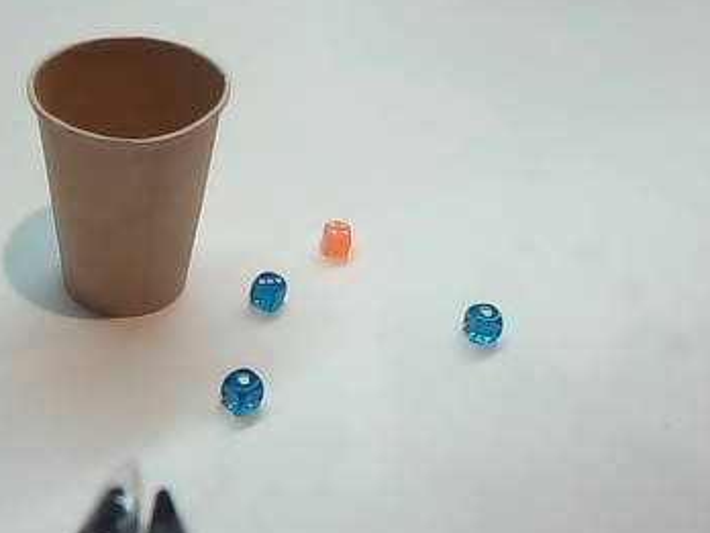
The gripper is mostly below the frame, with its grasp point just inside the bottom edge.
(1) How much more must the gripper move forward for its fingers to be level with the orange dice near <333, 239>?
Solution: About 27.7 centimeters
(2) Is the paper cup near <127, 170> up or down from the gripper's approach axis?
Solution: Down
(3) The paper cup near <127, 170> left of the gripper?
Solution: Yep
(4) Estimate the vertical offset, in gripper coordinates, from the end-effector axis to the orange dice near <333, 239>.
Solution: Down: 15.2 centimeters
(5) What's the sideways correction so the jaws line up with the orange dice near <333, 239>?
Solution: Right: 5.4 centimeters
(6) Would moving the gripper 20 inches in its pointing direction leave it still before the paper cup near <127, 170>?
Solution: Nope
